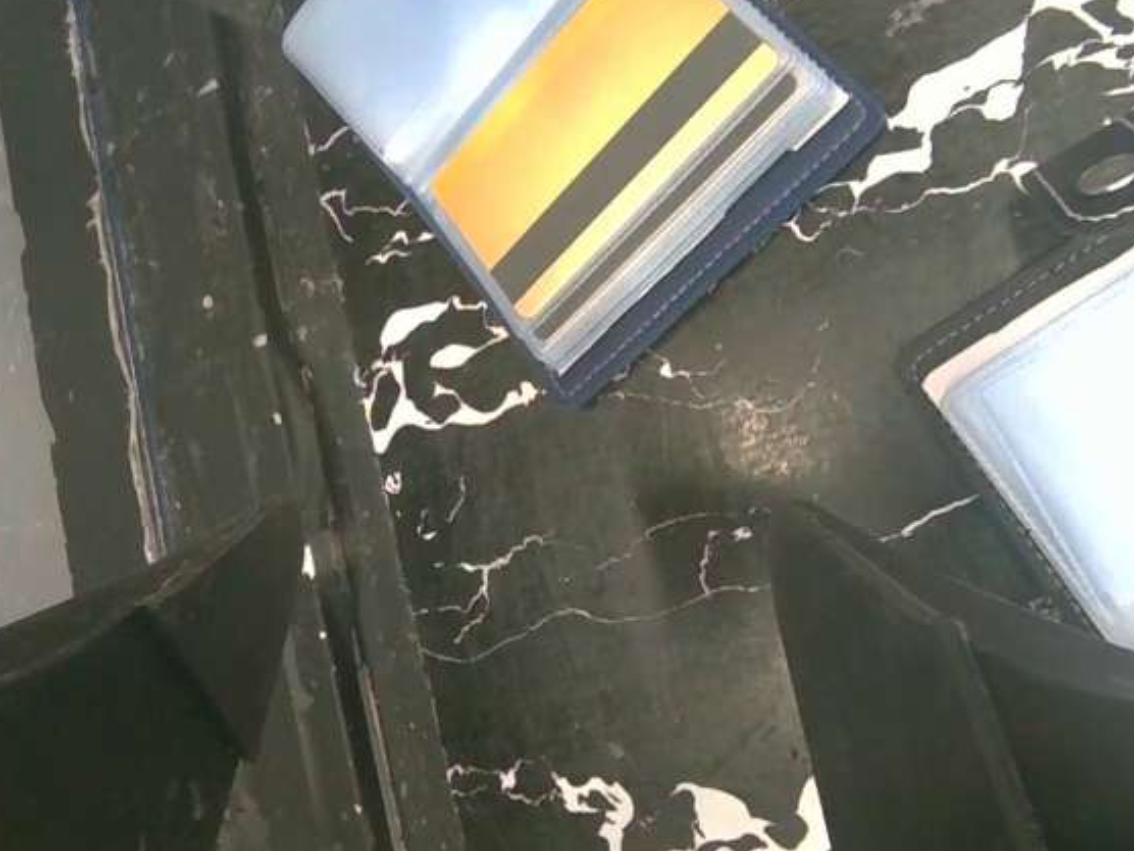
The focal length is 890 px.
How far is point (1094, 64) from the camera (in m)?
0.181
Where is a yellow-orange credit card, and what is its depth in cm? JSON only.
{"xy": [653, 80], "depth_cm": 21.2}
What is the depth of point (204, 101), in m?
0.315
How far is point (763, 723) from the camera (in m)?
0.211
